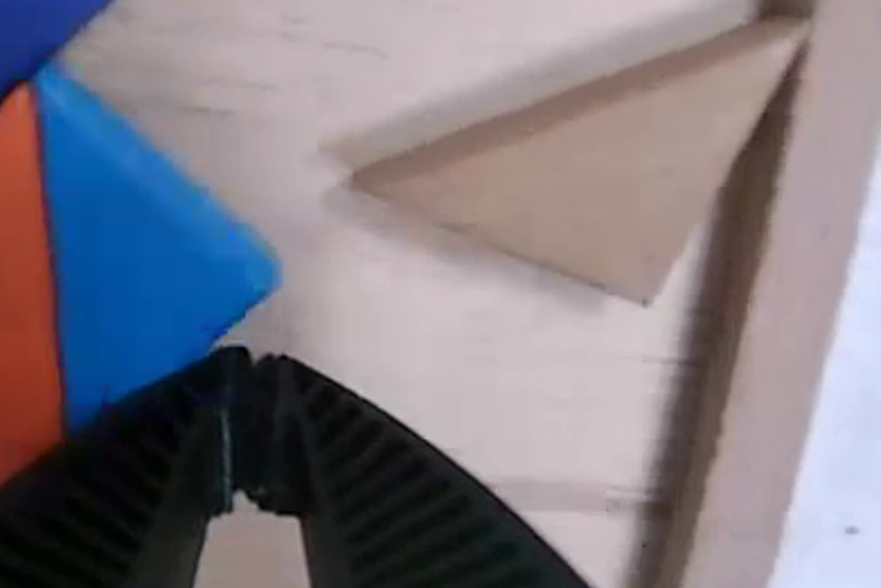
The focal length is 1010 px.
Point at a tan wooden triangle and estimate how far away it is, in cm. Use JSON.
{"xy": [589, 183], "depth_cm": 11.5}
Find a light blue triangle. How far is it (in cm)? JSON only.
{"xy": [158, 269], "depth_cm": 11.8}
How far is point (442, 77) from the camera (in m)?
0.12
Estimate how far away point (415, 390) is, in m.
0.13
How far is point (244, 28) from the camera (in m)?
0.11
